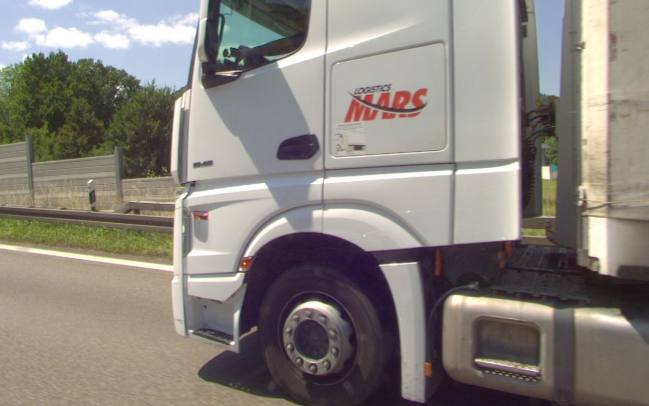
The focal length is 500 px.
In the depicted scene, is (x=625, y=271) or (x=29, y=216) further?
(x=29, y=216)

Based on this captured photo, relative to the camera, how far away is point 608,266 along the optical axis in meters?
3.66

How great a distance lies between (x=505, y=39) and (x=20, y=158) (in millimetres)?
16102

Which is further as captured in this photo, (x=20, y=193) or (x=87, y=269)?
(x=20, y=193)

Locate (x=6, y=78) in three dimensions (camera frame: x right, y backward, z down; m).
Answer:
(-45.59, -67.45, -17.13)

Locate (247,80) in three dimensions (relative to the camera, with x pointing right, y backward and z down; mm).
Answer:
(-541, -3440, -822)

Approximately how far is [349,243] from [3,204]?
1255cm

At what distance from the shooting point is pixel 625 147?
105 inches

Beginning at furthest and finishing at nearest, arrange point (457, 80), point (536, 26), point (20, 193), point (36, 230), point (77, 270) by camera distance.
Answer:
point (20, 193), point (36, 230), point (77, 270), point (457, 80), point (536, 26)

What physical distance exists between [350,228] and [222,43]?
1.58 m

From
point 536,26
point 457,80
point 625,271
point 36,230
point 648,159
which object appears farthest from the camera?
point 36,230

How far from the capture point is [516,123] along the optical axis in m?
2.75

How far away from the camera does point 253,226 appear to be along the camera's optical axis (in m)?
3.44

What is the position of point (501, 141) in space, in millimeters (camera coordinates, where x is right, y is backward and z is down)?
(942, -2804, -323)

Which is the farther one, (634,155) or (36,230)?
(36,230)

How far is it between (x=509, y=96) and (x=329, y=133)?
1042 mm

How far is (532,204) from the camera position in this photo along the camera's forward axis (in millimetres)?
2749

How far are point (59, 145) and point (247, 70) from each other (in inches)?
1993

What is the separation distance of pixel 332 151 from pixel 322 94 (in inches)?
14.1

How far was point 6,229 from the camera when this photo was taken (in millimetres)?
11694

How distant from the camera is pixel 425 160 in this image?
2.97m

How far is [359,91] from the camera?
3066mm

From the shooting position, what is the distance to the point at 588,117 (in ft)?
11.5
